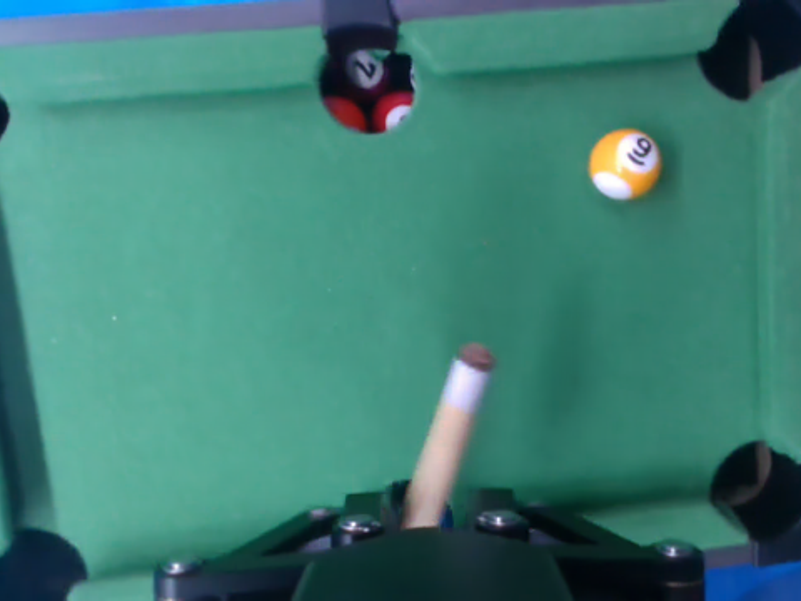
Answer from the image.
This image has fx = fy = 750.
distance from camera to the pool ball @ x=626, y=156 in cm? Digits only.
27
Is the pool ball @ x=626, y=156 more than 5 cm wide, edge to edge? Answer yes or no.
No
